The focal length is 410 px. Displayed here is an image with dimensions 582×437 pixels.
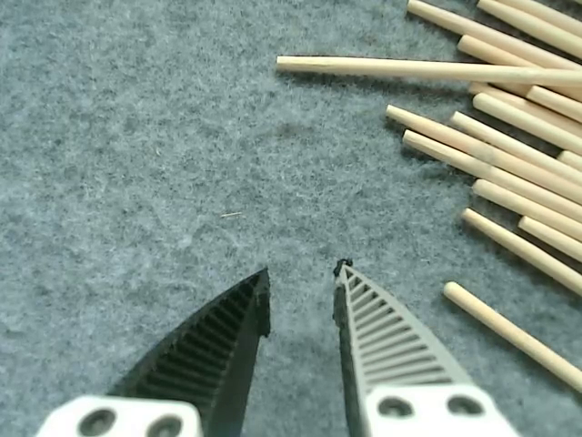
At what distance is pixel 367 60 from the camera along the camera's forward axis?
146 mm

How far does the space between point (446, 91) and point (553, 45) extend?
0.04 metres

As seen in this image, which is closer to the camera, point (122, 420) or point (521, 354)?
point (122, 420)

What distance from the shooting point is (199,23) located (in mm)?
160

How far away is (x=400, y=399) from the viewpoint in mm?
67

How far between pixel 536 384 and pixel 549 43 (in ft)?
0.39

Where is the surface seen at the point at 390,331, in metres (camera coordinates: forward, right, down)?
(0.088, 0.021, 0.024)

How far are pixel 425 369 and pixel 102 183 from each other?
0.13 metres

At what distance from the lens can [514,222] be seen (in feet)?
0.46

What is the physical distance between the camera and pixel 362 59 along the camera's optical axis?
147mm

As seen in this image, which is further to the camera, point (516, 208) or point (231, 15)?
point (231, 15)

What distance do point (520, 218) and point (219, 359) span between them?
0.365 ft

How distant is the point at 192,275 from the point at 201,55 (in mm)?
83

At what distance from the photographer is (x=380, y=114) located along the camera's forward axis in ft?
0.49

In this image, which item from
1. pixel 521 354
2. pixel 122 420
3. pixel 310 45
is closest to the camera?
pixel 122 420

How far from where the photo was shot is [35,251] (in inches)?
5.85

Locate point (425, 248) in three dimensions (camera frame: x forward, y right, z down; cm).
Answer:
(14.1, 4.6, 1.0)

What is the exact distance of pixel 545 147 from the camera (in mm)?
144

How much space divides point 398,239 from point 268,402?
7.0 cm

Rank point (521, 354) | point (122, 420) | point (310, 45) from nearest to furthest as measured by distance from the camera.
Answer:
point (122, 420) → point (521, 354) → point (310, 45)

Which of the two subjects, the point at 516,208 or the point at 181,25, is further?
the point at 181,25

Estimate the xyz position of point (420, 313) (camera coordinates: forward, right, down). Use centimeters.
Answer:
(13.8, 4.3, 3.2)

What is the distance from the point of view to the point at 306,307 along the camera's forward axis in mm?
140
